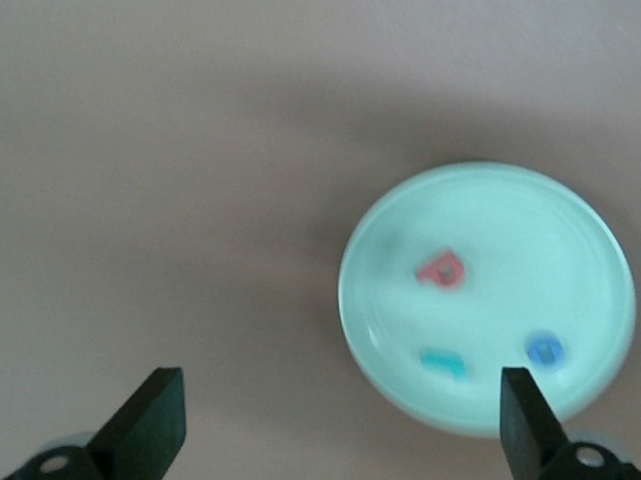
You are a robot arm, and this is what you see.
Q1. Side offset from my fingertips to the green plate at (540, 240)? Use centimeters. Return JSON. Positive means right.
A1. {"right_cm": 12.2}

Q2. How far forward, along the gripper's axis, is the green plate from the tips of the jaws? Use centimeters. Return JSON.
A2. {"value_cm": 20.8}

